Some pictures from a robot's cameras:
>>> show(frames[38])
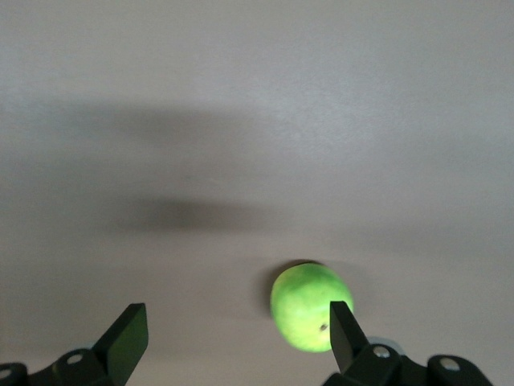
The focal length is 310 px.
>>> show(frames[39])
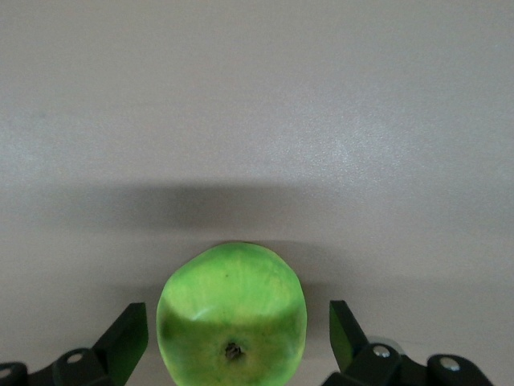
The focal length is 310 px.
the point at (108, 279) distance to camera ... 205 mm.
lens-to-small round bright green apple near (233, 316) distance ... 138 mm.
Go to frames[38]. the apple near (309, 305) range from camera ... 283 mm.
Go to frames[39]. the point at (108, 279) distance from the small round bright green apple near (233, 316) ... 111 mm.
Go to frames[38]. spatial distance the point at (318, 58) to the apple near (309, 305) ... 228 mm.
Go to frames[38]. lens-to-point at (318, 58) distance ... 287 mm.
